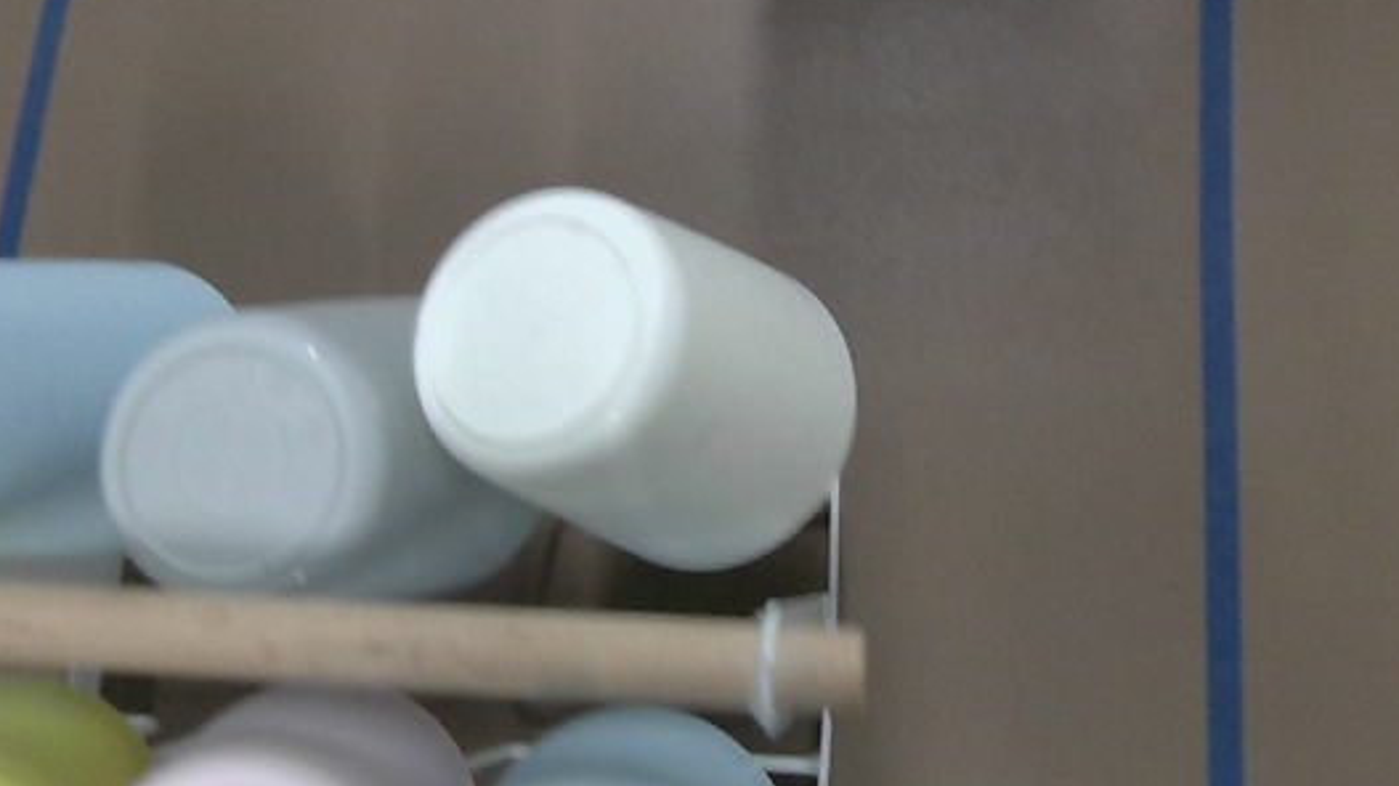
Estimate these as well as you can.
- Confirm or deny: the cup @ (622, 367) is wider than 10cm. Return a boolean.
- false
- Measure the straight-line distance from the cup @ (622, 367) to the wooden dowel @ (479, 651). Round it.
- around 6cm
- The cup @ (622, 367) — how long is it? Round it.
- around 10cm
